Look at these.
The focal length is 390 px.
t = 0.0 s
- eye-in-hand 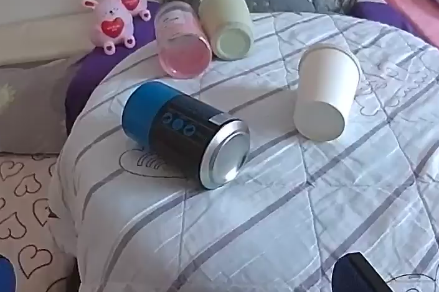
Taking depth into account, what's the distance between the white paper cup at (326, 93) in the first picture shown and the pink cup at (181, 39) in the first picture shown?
20.2 cm
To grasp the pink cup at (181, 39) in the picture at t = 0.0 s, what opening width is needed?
6.1 cm
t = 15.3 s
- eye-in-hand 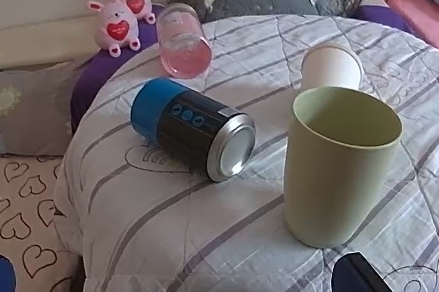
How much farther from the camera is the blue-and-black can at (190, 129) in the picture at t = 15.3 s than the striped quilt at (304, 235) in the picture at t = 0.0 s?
4.4 cm
